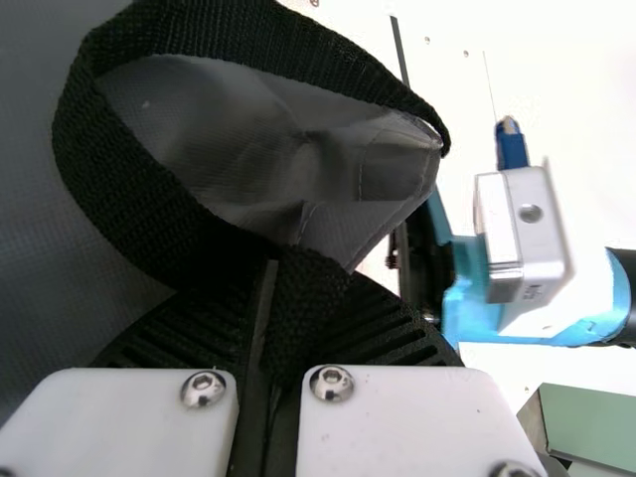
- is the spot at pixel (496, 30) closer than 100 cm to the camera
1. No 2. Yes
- 2. Yes
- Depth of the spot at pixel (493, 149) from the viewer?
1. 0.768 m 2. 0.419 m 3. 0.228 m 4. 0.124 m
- 1. 0.768 m
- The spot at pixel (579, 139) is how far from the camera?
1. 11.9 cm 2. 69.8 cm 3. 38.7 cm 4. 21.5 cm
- 2. 69.8 cm
